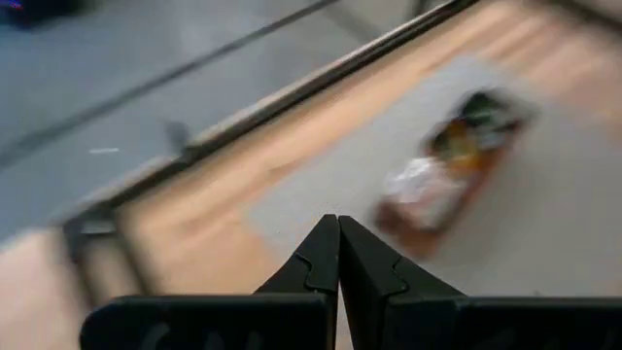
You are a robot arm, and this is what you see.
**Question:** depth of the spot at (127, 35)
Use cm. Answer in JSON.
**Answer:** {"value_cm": 208.1}

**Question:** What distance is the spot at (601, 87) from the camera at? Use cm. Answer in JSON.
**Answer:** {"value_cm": 47.7}

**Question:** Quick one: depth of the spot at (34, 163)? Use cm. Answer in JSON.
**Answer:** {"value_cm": 161.7}

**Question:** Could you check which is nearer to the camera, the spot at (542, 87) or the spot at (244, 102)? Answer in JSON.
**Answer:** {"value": "spot at (542, 87)"}

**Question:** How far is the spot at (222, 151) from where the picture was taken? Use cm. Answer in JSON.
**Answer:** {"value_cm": 46.8}

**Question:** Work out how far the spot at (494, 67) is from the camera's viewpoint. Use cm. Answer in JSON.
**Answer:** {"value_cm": 51.1}

